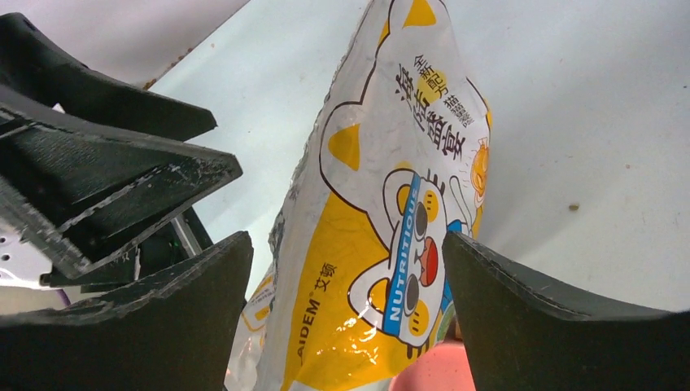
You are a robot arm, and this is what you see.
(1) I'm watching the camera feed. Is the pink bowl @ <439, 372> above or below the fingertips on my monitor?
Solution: below
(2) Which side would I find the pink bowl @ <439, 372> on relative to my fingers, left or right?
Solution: right
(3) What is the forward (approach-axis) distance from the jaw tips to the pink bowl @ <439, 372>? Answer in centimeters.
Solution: 0.6
